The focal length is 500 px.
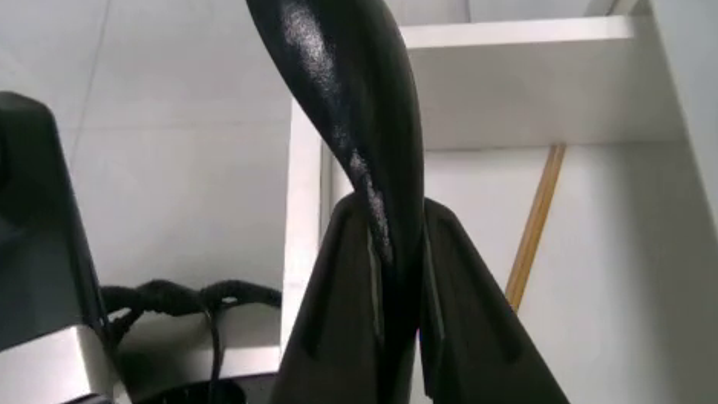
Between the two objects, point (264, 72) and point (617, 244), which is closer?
point (617, 244)

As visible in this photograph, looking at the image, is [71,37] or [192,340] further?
[71,37]

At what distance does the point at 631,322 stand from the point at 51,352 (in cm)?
41.8

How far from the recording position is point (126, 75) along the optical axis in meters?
1.006

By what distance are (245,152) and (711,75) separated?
77.1cm

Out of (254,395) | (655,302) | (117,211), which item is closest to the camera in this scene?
(655,302)

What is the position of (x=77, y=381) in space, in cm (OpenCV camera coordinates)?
(-18.4, 11.8, 32.0)

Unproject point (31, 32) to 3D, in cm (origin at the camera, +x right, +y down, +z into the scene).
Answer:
(-70.4, -36.3, 108.4)

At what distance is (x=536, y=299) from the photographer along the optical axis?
0.396m

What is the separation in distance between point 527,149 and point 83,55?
96.5 cm

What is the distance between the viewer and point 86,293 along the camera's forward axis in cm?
36.5

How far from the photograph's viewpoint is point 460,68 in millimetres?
339

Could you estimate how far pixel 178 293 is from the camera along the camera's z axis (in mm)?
558

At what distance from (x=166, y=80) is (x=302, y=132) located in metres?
0.815

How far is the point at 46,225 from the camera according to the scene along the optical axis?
0.381 metres

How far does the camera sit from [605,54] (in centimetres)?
32.9

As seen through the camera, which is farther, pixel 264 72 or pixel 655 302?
pixel 264 72

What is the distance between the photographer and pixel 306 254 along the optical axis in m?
0.254

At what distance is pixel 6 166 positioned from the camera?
387 millimetres

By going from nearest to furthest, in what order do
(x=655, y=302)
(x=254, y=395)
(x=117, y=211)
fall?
(x=655, y=302), (x=254, y=395), (x=117, y=211)

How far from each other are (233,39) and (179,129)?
22.7 centimetres

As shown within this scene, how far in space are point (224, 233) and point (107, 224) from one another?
0.208 m

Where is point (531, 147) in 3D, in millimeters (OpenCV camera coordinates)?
(151, -47, 441)
